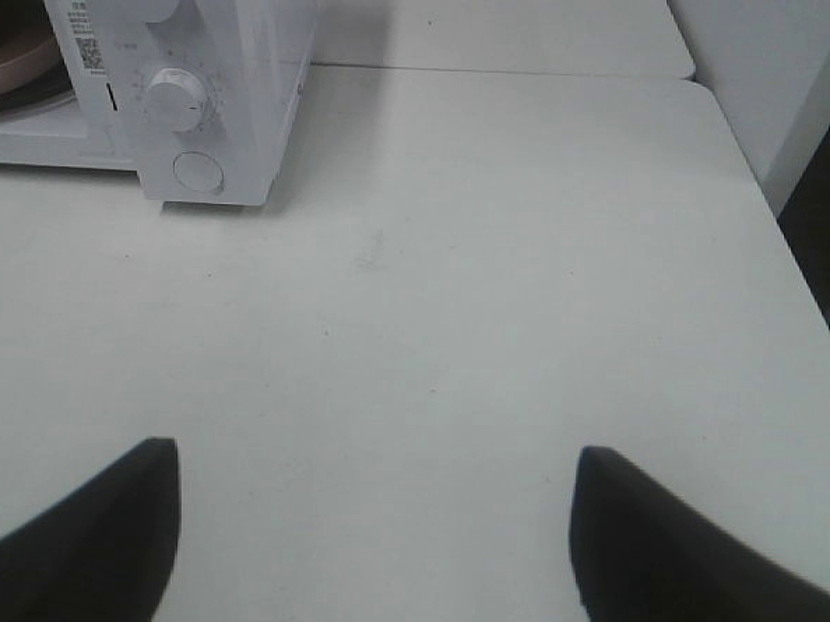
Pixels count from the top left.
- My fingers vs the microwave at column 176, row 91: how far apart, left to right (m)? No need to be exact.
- Around 0.12 m to the left.
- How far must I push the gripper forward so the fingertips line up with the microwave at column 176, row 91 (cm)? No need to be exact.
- 36 cm more.
